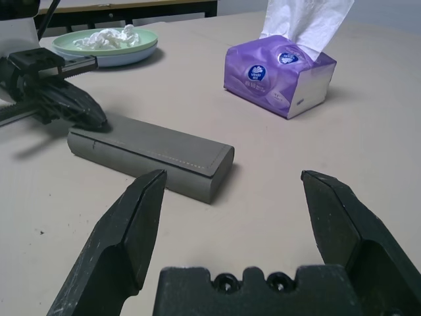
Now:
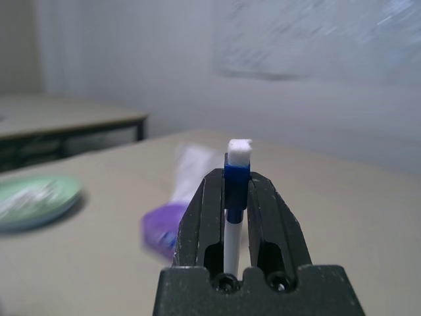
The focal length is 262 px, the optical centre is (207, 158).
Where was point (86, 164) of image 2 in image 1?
[159, 29]
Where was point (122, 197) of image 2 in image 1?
[199, 54]
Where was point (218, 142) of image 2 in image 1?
hidden
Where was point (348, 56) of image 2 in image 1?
out of view
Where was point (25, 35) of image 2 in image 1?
out of view
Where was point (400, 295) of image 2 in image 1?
out of view
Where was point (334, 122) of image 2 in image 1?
out of view
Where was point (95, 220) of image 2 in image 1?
[174, 68]
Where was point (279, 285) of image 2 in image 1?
on the gripper
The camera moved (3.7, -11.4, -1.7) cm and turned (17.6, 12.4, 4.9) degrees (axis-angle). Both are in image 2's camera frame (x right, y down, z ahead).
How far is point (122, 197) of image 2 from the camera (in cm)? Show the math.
Same point in image 1: (199, 54)
Lens distortion: small
Corrected for the turn = (199, 54) rotated by (-17.6, -12.4, -4.9) degrees = (138, 141)
Parallax in y = 141 - 197 = -56 px
Pixels from centre = 141 - 158 = -17 px
Depth = (focal length * move down - pixels from centre * move ahead) / parallax = (262 * (-11.4) - (-17) * (-1.7)) / (-56) = (-2986.8 - 28.9) / (-56) = -3015.7 / (-56) = 53.9 cm
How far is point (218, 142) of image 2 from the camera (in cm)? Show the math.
Same point in image 1: hidden, so can't triangulate
Estimated depth ~ 94.5 cm
